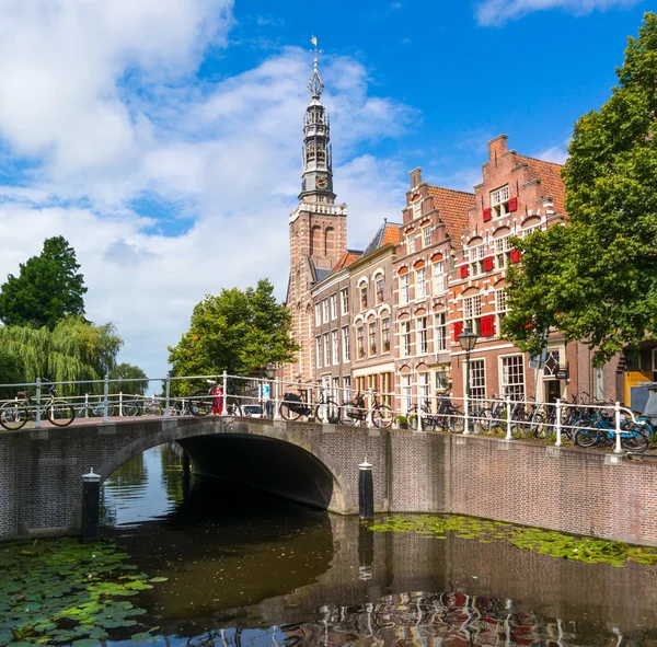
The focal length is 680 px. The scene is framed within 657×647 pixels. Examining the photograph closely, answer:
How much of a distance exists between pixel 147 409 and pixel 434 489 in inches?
394

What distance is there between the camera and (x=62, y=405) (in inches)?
636

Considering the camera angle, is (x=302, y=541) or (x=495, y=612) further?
(x=302, y=541)

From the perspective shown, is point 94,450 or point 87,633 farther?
point 94,450

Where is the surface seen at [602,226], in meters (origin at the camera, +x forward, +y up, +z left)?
(15.70, 2.25, -6.34)

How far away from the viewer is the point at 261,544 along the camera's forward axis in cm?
1528

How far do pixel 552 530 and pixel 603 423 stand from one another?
2718 mm

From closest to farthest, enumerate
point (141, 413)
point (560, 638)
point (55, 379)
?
1. point (560, 638)
2. point (141, 413)
3. point (55, 379)

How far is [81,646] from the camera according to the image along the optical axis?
847cm

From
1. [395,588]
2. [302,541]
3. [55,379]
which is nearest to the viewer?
[395,588]

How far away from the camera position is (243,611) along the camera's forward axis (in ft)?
33.2

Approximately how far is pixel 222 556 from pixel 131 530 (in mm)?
4371

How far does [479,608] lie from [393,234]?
27221 millimetres

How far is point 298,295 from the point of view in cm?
4991

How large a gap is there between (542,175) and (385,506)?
14.5 metres

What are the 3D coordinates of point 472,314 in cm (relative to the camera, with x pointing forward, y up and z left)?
(2691, 35, -570)

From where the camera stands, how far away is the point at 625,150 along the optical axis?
16891 millimetres

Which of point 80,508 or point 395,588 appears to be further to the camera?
point 80,508

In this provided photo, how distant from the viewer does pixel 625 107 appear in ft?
54.6

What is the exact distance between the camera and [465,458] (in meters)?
17.6

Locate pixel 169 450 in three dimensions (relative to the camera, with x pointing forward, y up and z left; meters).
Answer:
(56.44, -10.55, 13.24)

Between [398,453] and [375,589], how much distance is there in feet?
24.2

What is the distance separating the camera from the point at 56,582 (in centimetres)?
1137
